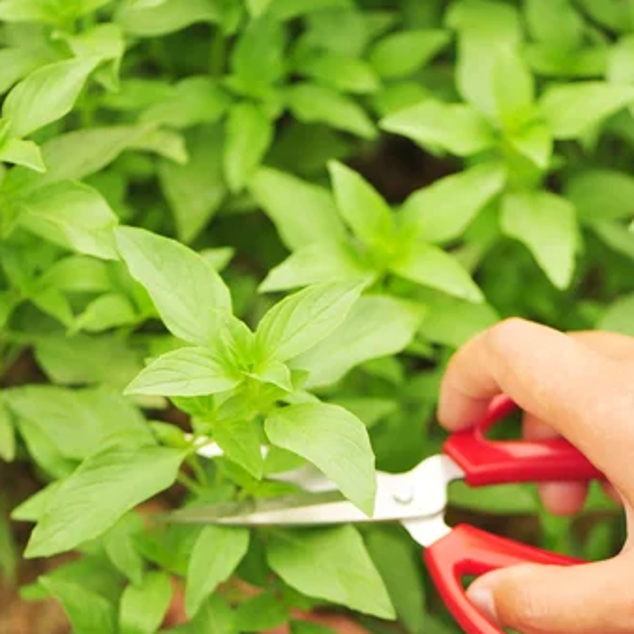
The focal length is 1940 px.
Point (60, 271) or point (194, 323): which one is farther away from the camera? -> point (60, 271)
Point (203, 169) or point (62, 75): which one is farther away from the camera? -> point (203, 169)
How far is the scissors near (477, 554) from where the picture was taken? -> 54.7 centimeters
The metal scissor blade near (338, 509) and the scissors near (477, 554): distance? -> 4.2 centimeters
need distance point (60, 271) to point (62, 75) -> 7.1 centimeters
